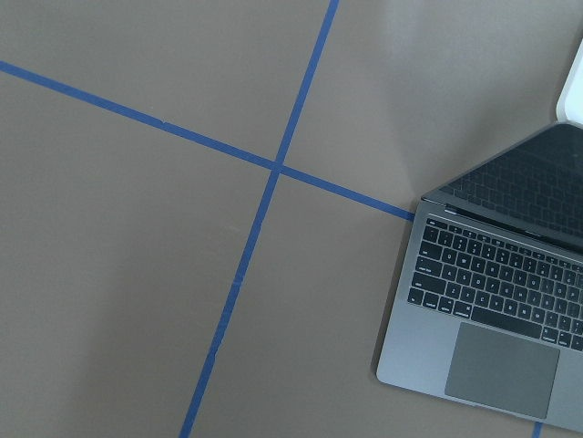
Q: dist the surface at (565,390) to the surface at (39,403)? Give it in millimeters. A rough figure will do. Say it as you would aloud.
A: Five hundred ninety-six millimetres.
Q: How far is the surface at (120,121) from me, looking through this camera? Give it in millimeters. A rough figure will do. Say it as you would aloud.
A: Four hundred fifty-nine millimetres.
Q: does the surface at (39,403) exceed 200 millimetres in distance from the camera
A: Yes.
